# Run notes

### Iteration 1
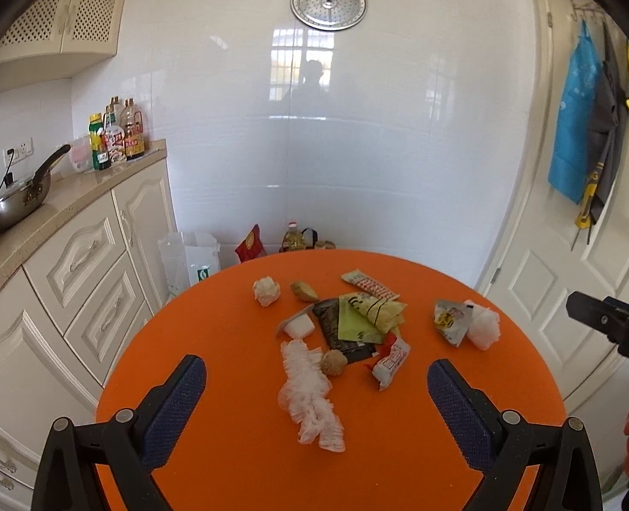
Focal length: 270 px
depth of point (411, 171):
4 feet
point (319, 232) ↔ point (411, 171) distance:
2 feet
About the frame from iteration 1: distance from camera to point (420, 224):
5 feet

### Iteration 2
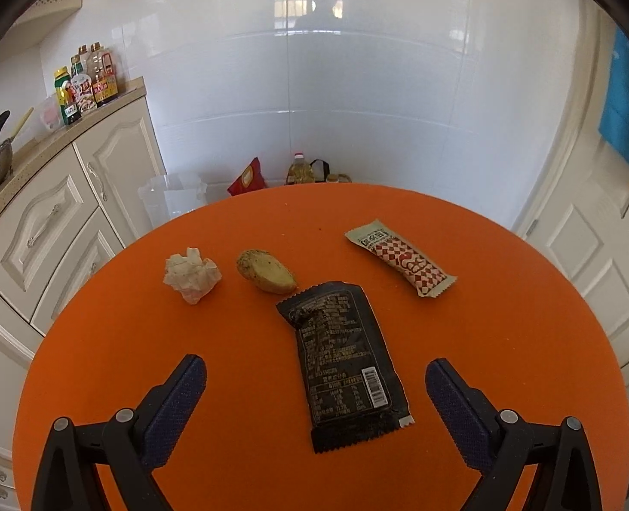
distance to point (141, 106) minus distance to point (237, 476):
2 feet

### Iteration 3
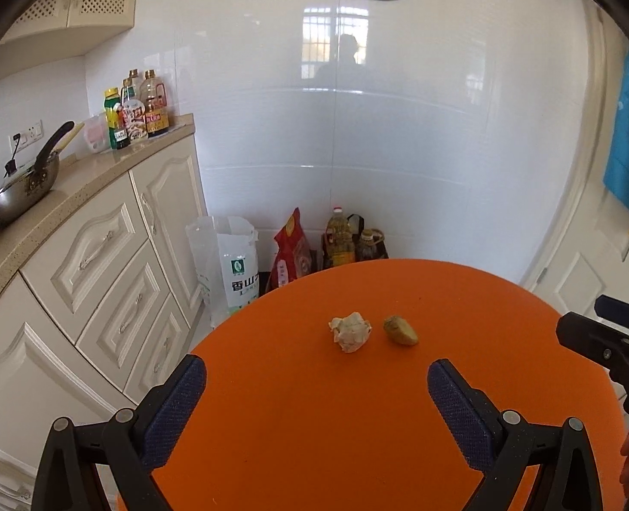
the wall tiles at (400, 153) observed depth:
3 feet
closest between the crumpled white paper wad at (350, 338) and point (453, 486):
point (453, 486)
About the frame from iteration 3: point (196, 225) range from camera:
3 feet
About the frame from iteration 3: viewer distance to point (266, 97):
3 feet
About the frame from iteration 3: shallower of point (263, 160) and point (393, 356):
point (393, 356)
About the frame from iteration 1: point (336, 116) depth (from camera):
4 feet
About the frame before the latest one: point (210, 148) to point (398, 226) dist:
3 feet
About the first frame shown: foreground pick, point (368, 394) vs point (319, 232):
point (368, 394)
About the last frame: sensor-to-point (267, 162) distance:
4 feet
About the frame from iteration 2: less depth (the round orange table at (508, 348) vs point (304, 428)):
point (304, 428)
